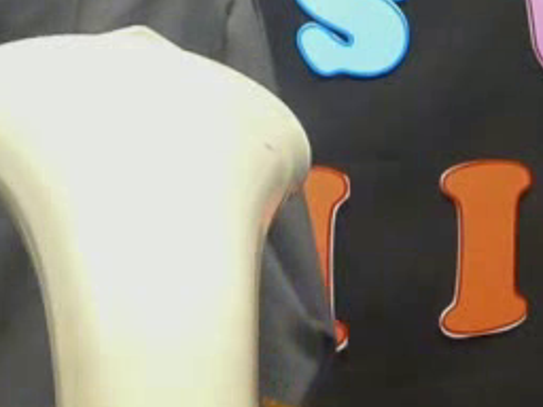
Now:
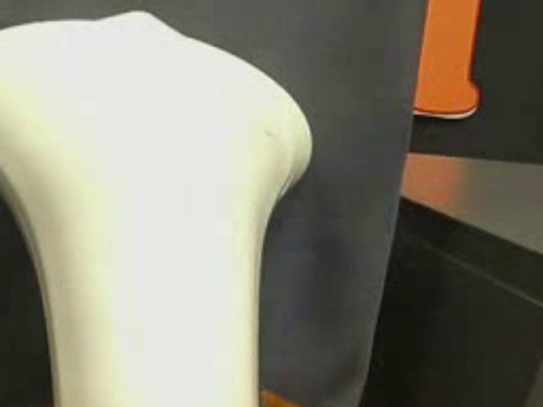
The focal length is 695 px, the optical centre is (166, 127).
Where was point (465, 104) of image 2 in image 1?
[513, 317]
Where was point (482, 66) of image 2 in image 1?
[526, 278]
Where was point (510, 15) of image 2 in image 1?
out of view
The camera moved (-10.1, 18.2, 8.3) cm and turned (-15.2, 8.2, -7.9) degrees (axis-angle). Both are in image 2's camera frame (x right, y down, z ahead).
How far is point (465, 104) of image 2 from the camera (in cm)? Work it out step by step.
In image 1: (513, 317)
Lens distortion: too large to triangulate
Depth ≈ 107.0 cm
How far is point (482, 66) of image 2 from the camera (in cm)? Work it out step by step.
In image 1: (526, 278)
Lens distortion: too large to triangulate
Depth ≈ 107.1 cm
